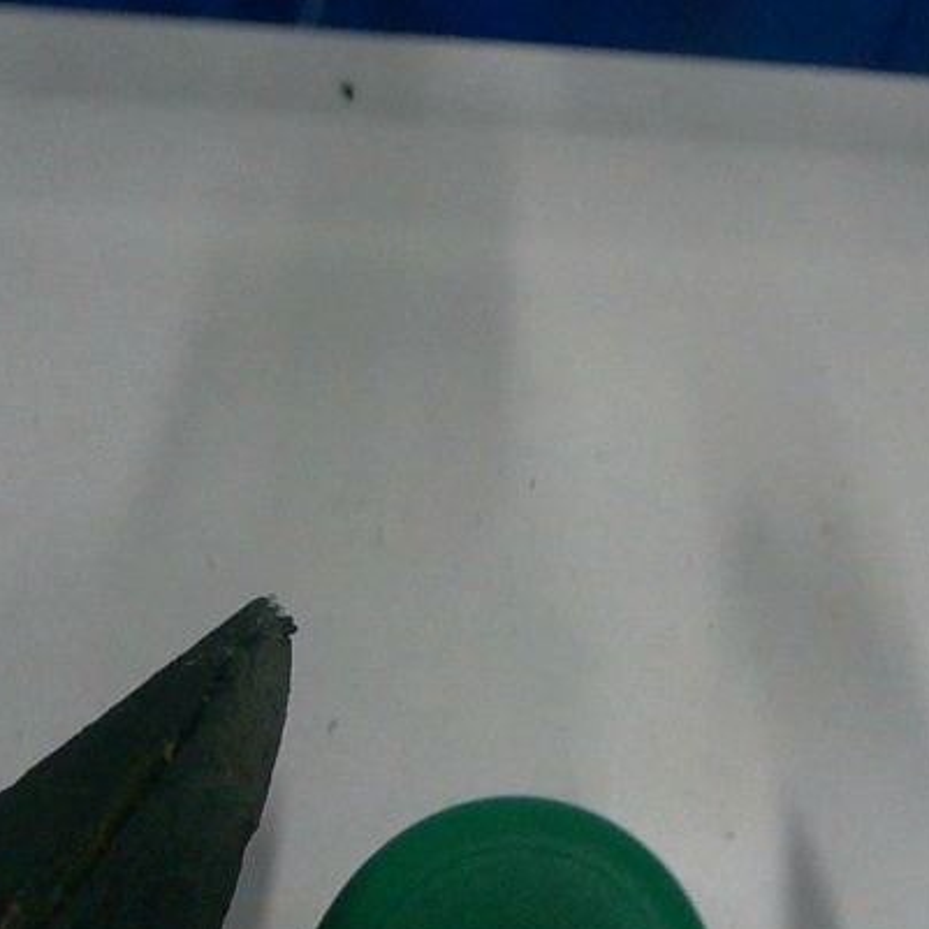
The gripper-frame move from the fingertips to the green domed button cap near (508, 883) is 0.016 metres to the left, 0.003 metres down and 0.028 metres back.
